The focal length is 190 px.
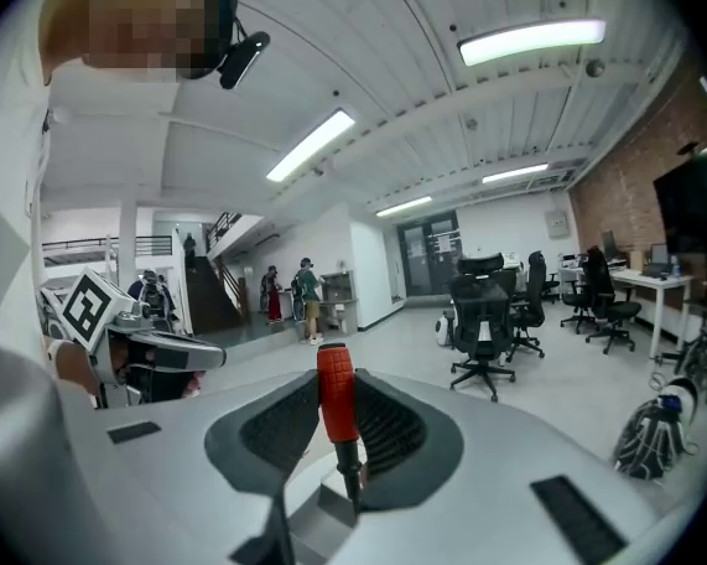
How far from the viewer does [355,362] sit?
7.793 feet

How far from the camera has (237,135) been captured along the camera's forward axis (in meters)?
1.41

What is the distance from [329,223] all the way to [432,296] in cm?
336.0

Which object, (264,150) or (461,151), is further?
(461,151)

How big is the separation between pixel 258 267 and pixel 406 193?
14.792 ft

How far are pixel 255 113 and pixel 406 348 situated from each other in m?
3.28

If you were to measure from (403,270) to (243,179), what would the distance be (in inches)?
179.46

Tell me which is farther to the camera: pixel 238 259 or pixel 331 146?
pixel 238 259

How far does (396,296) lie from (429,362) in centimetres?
324.3

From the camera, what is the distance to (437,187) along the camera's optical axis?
10.553 feet

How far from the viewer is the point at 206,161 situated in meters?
1.61

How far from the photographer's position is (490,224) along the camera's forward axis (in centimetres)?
386.2

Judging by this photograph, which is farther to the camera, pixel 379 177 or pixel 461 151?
pixel 379 177

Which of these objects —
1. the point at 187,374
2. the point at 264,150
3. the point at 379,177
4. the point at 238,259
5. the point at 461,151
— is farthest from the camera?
the point at 238,259

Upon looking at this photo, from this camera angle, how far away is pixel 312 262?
4.07 m

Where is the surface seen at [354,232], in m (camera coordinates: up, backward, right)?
(0.992, -3.636, 0.031)

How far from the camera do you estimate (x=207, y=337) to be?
3.10 m

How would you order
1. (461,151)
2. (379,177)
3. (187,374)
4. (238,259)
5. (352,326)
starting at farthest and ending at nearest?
(238,259) → (352,326) → (379,177) → (461,151) → (187,374)

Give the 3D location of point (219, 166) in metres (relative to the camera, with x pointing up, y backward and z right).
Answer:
(1.454, -1.780, -1.644)

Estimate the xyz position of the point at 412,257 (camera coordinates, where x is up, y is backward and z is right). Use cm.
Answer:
(71.9, -523.8, 170.1)

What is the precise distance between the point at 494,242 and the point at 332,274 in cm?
384.6

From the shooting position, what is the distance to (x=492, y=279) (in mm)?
1190

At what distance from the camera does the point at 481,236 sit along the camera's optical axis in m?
4.04
